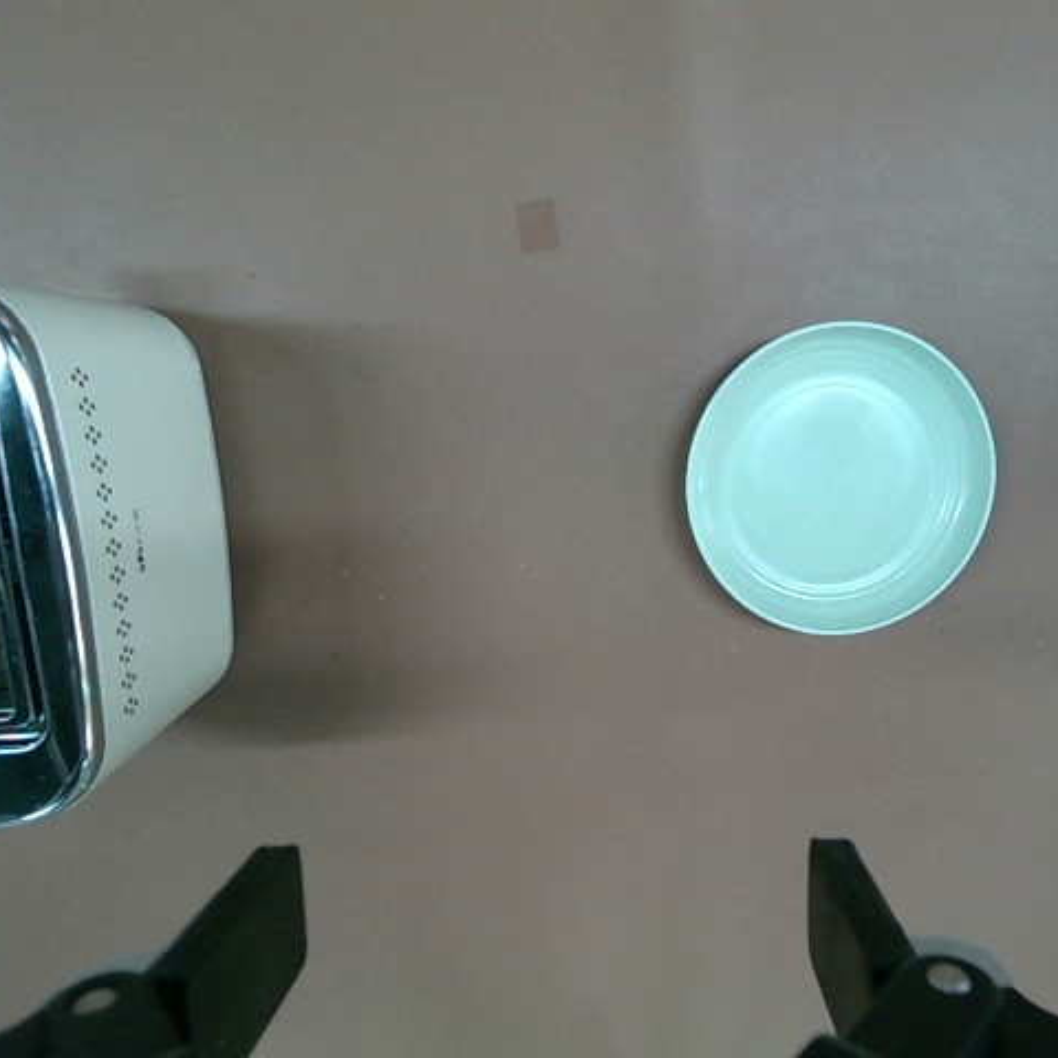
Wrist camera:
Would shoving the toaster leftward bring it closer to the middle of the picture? No.
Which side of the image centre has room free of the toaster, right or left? Right.
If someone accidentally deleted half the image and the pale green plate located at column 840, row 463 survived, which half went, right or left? Left.
